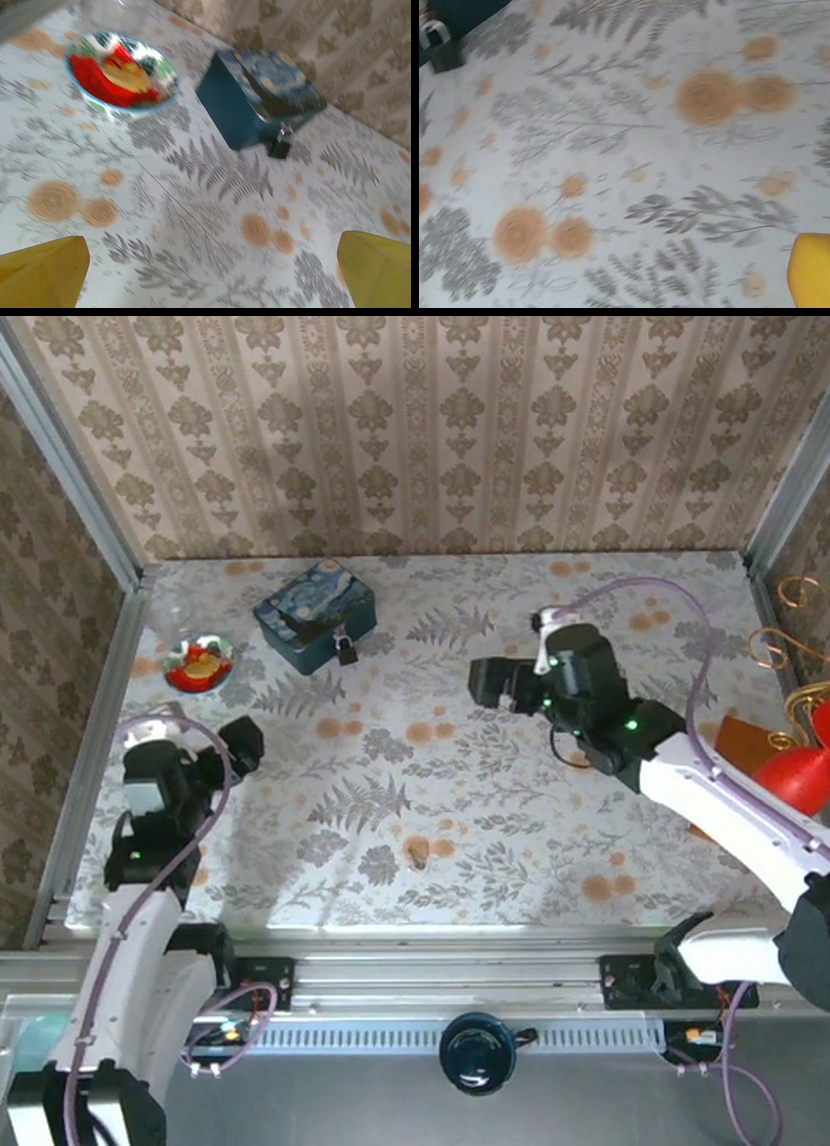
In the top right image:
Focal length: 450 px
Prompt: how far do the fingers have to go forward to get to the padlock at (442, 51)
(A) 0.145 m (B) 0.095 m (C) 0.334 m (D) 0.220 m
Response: (C) 0.334 m

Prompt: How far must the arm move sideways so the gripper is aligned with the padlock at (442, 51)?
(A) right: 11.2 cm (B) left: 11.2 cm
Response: (B) left: 11.2 cm

